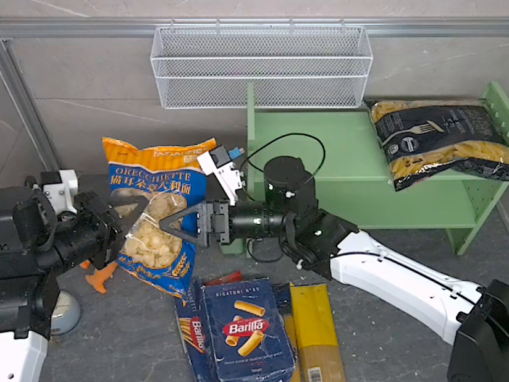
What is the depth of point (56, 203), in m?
0.612
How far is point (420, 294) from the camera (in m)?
0.526
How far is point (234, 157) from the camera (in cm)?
67.5
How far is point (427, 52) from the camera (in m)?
0.998
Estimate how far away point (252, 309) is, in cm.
87.6
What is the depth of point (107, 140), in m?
0.719
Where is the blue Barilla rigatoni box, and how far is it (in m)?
(251, 340), 0.836 m
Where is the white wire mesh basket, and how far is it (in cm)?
(200, 55), 93.5 cm
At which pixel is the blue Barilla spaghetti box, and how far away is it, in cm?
(221, 305), 87.6 cm
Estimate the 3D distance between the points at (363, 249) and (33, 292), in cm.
39.2
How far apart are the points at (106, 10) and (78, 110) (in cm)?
28.3
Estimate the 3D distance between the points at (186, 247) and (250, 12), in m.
0.530
